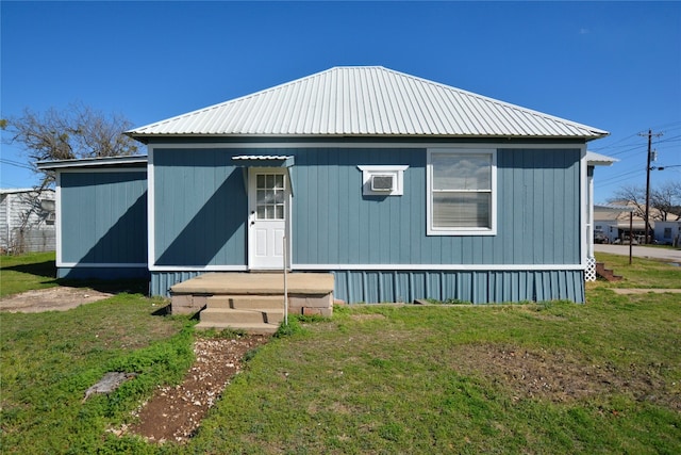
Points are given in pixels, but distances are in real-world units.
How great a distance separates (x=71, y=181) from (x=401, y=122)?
8.29m

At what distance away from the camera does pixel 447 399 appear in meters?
3.04

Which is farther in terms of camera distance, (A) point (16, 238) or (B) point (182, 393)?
(A) point (16, 238)

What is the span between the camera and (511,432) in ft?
8.55

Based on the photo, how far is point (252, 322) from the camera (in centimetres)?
496

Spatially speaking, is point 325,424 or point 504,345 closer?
point 325,424

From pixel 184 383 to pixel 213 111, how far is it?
5.80 meters

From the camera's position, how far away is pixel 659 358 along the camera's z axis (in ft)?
13.2

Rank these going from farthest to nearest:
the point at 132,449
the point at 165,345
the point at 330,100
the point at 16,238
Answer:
the point at 16,238, the point at 330,100, the point at 165,345, the point at 132,449

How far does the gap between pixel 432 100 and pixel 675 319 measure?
5.83m

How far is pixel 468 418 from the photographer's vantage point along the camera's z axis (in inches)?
109

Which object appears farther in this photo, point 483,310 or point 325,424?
point 483,310

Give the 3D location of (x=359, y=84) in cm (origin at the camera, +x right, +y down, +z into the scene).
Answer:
(46, -349, 884)

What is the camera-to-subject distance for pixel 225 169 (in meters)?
6.89

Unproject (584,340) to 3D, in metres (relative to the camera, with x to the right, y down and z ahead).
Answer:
(3.11, 1.43, 4.59)

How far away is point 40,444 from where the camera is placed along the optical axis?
245 centimetres

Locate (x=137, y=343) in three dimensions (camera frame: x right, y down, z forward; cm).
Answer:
(-247, 141, 439)

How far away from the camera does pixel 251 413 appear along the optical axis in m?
2.79

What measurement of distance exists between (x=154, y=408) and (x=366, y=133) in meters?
5.26

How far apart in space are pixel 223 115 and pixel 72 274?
5814 mm

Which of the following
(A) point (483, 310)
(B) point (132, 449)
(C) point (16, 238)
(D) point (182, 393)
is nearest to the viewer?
(B) point (132, 449)

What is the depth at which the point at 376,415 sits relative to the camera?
2.81 m

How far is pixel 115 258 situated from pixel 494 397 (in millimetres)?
9129
